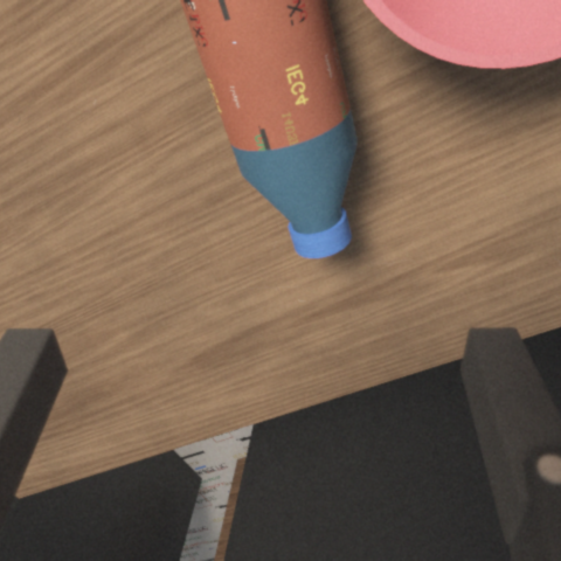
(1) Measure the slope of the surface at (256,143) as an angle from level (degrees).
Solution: 21
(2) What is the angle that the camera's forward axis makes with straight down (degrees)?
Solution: 37
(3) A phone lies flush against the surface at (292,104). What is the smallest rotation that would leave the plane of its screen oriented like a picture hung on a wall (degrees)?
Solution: 70
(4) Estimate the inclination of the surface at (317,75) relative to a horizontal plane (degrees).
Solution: 48
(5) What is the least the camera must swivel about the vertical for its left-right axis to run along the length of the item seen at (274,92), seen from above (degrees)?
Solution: 74
